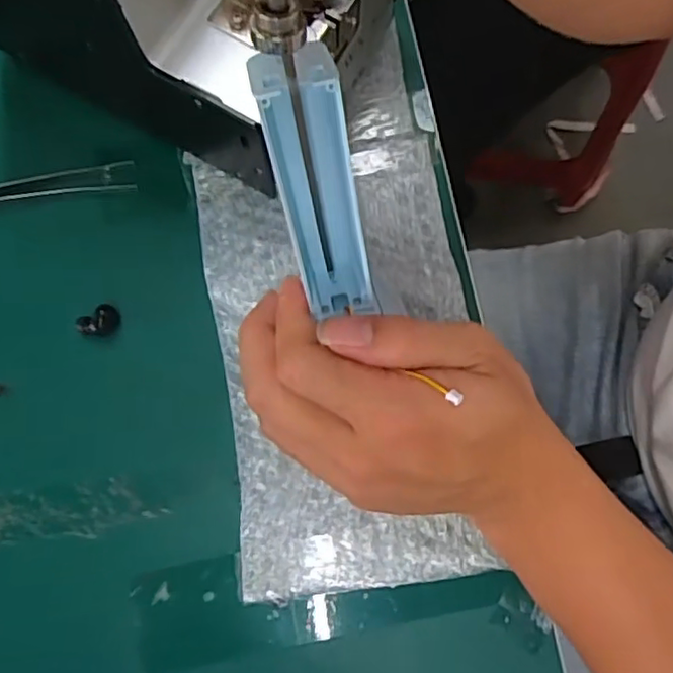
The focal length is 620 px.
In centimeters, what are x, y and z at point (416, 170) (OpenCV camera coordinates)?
(4.2, -8.7, 32.4)

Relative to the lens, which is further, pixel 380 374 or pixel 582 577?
pixel 582 577

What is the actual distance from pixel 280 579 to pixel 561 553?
0.124 metres

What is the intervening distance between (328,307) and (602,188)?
38.72 inches

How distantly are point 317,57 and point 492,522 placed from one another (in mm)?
193

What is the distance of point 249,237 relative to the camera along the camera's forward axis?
313mm

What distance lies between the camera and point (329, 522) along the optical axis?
294mm

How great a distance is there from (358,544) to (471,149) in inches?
17.93

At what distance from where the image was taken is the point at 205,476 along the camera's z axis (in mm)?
300

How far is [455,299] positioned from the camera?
30.5cm

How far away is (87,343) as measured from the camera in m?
0.315

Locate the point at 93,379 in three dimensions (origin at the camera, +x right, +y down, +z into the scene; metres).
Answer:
(-0.121, 0.021, 0.312)

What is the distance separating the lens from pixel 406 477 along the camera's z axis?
0.237m

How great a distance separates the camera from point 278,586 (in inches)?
11.35

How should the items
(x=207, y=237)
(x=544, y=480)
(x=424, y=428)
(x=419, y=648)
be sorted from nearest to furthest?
(x=424, y=428)
(x=544, y=480)
(x=419, y=648)
(x=207, y=237)

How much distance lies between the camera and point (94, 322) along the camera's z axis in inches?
12.12

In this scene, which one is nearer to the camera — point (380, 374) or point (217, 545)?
point (380, 374)

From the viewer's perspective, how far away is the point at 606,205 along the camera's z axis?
1094 mm

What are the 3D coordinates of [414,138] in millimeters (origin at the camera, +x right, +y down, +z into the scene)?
(42, -107, 331)

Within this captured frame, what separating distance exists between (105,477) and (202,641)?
87 mm

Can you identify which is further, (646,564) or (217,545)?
(217,545)

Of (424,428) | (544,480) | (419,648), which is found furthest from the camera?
(419,648)

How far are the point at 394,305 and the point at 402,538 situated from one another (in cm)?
11.0
